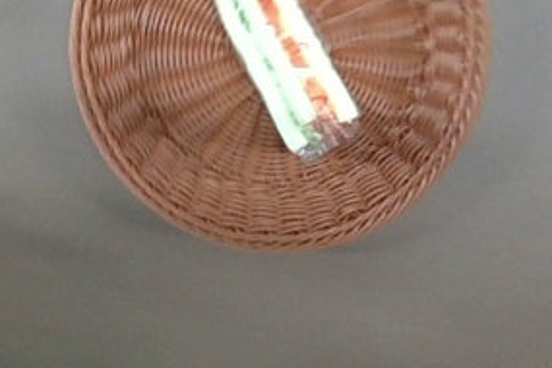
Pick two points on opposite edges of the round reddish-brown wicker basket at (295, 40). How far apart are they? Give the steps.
Actual size ≈ 29.2 cm
Endpoints: (70, 40), (489, 40)
Size in the image = 489 − 70 = 419 px
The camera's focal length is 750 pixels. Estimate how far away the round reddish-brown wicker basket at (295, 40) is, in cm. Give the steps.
Depth = focal length × actual size ÷ size in the image = 750 × 29.2 ÷ 419 = 52.3 cm
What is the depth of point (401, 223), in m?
0.61
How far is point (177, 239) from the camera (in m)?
0.62
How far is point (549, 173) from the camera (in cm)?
59.7
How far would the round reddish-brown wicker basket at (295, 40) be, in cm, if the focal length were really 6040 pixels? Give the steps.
Depth = focal length × actual size ÷ size in the image = 6040 × 29.2 ÷ 419 = 420.9 cm
